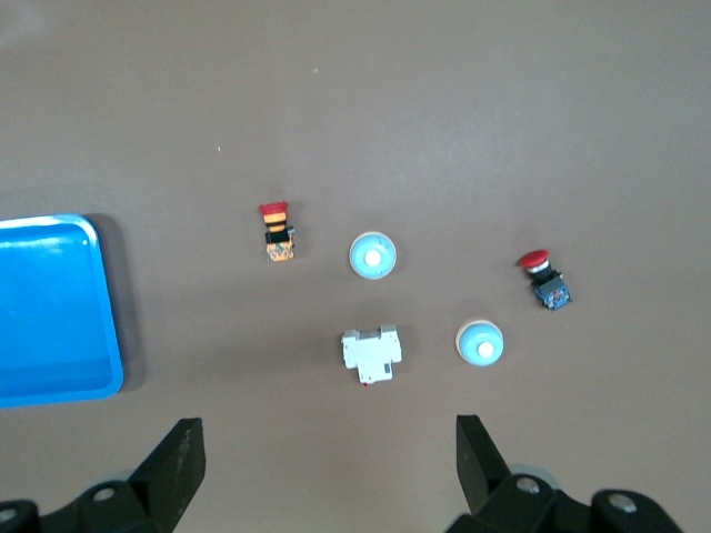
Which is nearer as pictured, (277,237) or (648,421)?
(277,237)

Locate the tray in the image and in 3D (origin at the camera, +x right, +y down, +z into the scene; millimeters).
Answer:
[49, 311], at (-449, 63, 619)

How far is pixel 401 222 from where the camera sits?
0.59 meters

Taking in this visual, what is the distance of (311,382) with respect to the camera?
2.053ft

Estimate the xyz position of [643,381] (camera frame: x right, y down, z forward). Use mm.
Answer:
(409, 162, 609)

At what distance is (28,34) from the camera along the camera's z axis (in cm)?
57.0

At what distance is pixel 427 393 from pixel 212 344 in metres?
0.32

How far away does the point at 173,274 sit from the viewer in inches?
24.00

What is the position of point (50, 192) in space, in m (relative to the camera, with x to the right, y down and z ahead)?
(-0.432, -0.106, 0.598)

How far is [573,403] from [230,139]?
612 millimetres

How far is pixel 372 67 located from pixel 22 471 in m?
0.80

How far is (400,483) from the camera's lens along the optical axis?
64.3 cm

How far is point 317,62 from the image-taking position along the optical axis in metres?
0.56

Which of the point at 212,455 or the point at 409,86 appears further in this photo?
the point at 212,455

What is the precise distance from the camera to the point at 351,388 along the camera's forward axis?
2.050ft

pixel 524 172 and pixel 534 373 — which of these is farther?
pixel 534 373

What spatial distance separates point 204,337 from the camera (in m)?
0.62

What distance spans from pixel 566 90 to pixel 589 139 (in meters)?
0.07
